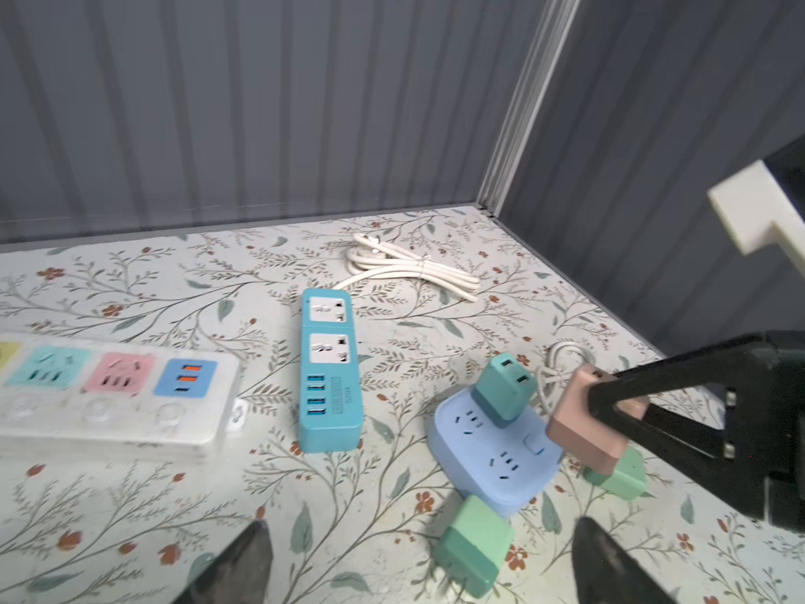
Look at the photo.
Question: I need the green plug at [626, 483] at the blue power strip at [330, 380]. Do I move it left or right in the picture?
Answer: left

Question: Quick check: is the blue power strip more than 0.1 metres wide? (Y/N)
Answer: N

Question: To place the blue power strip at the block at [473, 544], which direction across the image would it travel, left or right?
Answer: right

